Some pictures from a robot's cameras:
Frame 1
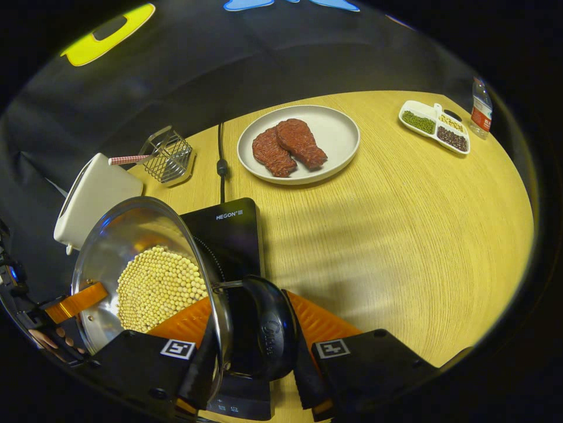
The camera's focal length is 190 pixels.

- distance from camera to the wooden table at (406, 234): 19.1 cm.
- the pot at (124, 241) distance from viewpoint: 18.4 cm.
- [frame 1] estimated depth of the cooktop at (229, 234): 19.6 cm.
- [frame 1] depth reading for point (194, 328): 7.7 cm.
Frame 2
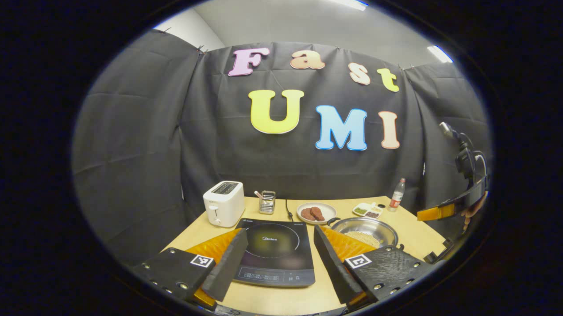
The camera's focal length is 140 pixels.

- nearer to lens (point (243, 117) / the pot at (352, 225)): The pot at (352, 225).
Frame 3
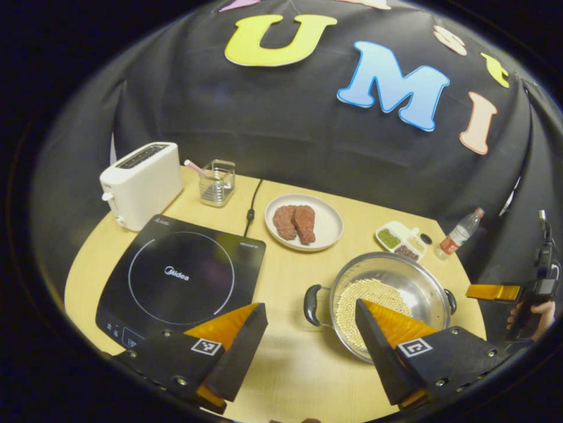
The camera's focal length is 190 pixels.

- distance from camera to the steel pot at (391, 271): 32.9 cm.
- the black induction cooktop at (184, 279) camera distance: 26.4 cm.
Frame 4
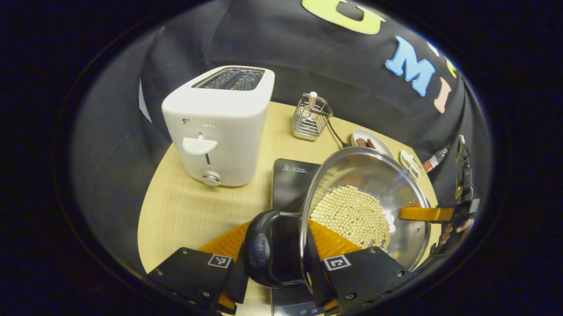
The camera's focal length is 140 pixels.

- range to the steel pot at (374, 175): 20.8 cm.
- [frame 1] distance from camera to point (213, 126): 43.2 cm.
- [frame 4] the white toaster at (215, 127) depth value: 12.6 cm.
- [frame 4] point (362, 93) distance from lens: 45.6 cm.
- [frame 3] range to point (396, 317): 8.7 cm.
